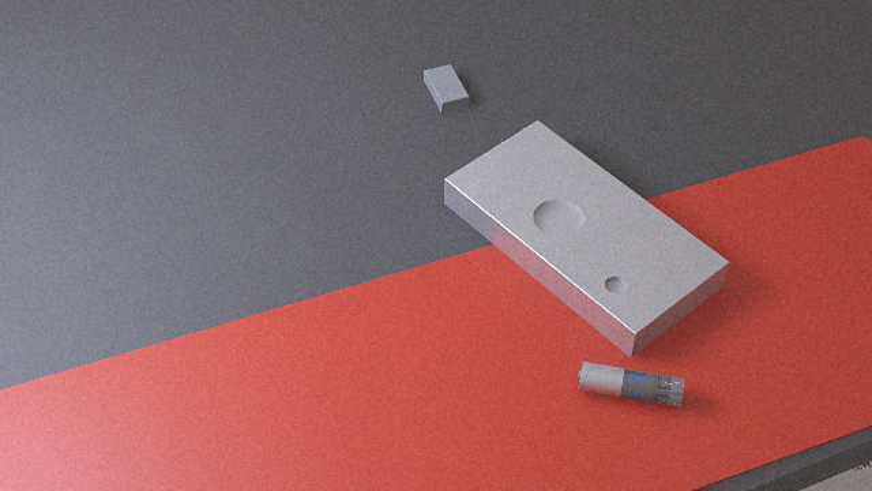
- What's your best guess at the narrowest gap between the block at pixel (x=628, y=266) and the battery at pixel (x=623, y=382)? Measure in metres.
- 0.02m
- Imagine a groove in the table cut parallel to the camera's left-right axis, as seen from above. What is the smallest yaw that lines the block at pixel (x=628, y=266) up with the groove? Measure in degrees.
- 49°
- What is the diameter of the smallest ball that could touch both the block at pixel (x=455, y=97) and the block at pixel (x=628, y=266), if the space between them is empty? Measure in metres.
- 0.07m
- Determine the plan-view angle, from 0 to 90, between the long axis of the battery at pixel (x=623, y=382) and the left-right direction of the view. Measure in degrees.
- 11°
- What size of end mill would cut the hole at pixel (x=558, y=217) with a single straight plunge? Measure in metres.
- 0.04m
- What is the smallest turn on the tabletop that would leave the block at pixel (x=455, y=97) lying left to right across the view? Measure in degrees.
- 70°
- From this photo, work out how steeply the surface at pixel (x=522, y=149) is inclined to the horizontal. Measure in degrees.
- 0°
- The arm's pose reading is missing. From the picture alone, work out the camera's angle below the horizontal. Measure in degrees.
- 49°
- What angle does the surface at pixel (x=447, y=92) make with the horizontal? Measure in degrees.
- 1°
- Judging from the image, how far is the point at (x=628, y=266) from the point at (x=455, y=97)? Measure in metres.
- 0.22m
